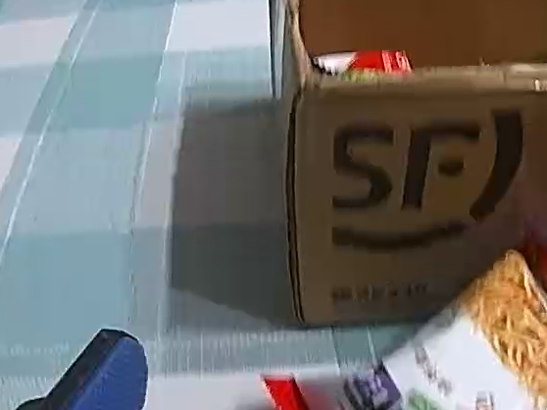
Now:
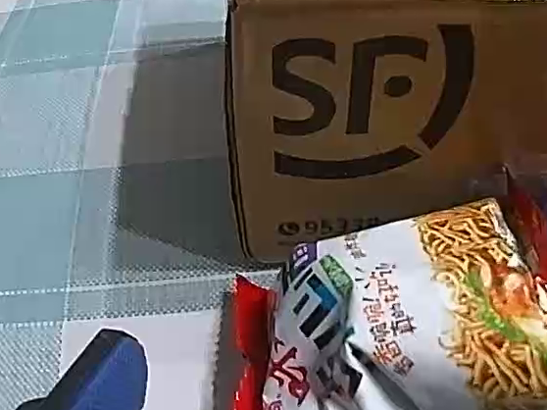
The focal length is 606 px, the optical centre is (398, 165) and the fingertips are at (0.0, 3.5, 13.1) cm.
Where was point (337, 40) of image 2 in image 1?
[396, 125]
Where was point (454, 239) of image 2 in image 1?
[501, 313]
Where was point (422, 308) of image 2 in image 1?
[473, 381]
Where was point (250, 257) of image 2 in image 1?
[303, 320]
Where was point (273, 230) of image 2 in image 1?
[326, 295]
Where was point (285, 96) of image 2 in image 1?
[345, 177]
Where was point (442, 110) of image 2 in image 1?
[492, 186]
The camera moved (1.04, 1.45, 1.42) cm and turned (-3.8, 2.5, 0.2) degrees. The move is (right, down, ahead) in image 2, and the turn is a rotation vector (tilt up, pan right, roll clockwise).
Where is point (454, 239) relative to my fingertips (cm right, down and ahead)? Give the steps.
Same point in image 1: (501, 313)
Lens distortion: too large to triangulate
Depth: about 21.1 cm
Right of the camera = (x - centre x) * depth / focal length = (454 - 398) * 21.1 / 606 = 1.9 cm
Down from the camera = (y - centre y) * depth / focal length = (239 - 165) * 21.1 / 606 = 2.6 cm
Offset = (right, down, depth) - fingertips = (1.9, 2.6, 21.1) - (0.0, 3.5, 13.1) = (1.9, -0.9, 8.0) cm
If I closed now, would that point be between the fingertips? no
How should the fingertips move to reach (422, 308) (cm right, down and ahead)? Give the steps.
Same point in image 1: (473, 381)
Lens distortion: too large to triangulate
Depth: about 18.9 cm
Right of the camera = (x - centre x) * depth / focal length = (422 - 398) * 18.9 / 606 = 0.7 cm
Down from the camera = (y - centre y) * depth / focal length = (308 - 165) * 18.9 / 606 = 4.5 cm
Offset = (right, down, depth) - fingertips = (0.7, 4.5, 18.9) - (0.0, 3.5, 13.1) = (0.7, 1.0, 5.8) cm
If I closed now, would that point be between the fingertips? no
